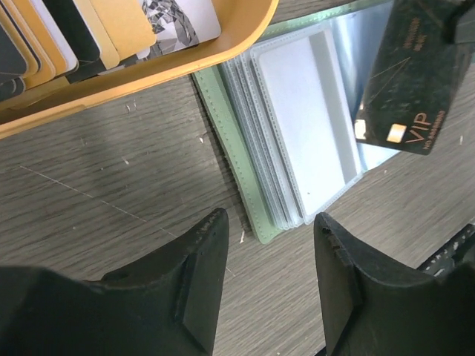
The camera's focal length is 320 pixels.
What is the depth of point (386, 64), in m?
0.178
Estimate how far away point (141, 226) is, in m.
0.142
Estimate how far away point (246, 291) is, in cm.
18.3
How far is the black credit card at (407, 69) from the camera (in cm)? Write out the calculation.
Physical span ~ 4.9 cm
Edge pixels: (376, 59), (459, 86)
Span in pixels = sqrt((459 - 376)**2 + (86 - 59)**2) = 87 px
Depth = focal length * physical span / span in pixels = 320 * 4.9 / 87 = 18.0 cm
